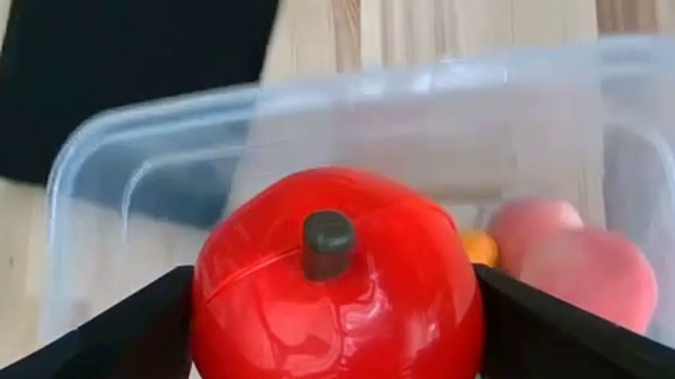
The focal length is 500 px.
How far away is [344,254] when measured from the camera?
0.077m

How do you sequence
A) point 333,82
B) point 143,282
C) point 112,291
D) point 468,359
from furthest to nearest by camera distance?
point 143,282, point 112,291, point 333,82, point 468,359

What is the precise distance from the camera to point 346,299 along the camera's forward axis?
0.080 metres

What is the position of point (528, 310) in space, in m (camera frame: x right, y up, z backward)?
(0.031, -0.020, -0.084)

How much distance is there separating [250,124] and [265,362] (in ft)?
0.234

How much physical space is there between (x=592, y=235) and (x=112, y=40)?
22.3 centimetres

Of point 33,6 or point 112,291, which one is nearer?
point 112,291

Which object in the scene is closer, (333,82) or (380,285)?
(380,285)

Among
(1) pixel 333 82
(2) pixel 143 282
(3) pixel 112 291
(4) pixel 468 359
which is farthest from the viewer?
(2) pixel 143 282

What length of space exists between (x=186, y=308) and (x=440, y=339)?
4.5 cm

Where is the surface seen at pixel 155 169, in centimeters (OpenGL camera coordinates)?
(-6.2, 0.7, -16.5)

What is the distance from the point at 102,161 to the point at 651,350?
14.0 centimetres

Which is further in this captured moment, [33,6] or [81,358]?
[33,6]

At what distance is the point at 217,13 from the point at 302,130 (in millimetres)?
125

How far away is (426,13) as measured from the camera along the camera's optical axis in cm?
21.4

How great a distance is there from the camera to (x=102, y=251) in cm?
15.4

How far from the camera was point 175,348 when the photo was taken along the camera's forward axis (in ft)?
0.281

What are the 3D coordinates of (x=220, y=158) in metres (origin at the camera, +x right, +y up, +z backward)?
(-0.039, 0.010, -0.165)

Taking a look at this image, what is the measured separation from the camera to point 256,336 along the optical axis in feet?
0.264

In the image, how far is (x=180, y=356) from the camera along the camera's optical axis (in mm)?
89

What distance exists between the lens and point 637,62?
108 millimetres

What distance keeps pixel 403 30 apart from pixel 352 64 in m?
0.025

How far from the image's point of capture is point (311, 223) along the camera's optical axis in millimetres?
77
